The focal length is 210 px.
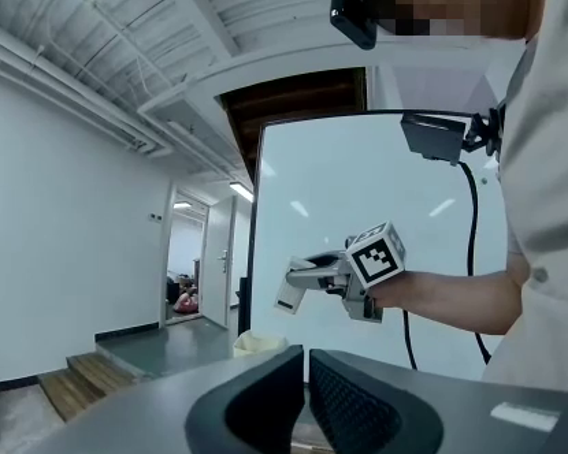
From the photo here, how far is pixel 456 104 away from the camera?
150.3 cm

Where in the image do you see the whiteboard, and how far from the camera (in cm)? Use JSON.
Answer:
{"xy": [319, 209], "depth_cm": 61.7}

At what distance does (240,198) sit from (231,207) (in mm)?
452

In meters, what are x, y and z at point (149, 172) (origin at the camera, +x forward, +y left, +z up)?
(2.506, 1.767, 0.736)

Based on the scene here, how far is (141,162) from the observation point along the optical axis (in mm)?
2383

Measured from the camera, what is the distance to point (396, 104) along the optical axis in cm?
114.5

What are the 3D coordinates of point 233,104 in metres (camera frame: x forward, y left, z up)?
(1.845, 0.494, 1.171)

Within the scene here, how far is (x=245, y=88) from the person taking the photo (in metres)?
1.799

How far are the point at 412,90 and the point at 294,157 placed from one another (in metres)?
1.712

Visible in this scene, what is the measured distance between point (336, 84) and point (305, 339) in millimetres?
1882

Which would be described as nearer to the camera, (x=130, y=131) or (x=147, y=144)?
(x=130, y=131)

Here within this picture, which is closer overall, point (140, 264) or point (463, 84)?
point (463, 84)

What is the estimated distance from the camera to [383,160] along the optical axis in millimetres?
588

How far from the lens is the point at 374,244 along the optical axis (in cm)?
26.9

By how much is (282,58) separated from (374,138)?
1.211 meters

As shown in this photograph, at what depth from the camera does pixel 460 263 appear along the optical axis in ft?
1.473

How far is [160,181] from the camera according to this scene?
2.679 m

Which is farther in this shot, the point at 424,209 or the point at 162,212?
the point at 162,212
